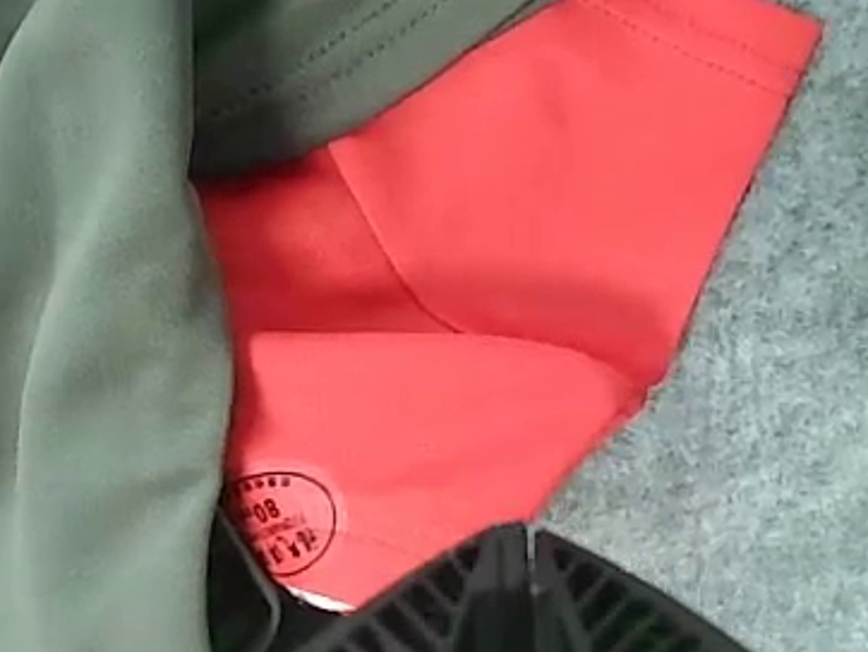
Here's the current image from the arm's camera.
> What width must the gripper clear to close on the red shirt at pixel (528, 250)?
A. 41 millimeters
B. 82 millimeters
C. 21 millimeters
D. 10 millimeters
B
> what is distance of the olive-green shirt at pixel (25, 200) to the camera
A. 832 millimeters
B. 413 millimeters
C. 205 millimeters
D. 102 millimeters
C
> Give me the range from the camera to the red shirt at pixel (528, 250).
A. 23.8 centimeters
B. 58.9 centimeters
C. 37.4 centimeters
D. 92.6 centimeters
A
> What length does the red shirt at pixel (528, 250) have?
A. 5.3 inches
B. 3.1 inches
A
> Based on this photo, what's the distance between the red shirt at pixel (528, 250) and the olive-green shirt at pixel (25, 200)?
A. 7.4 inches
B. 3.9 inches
B
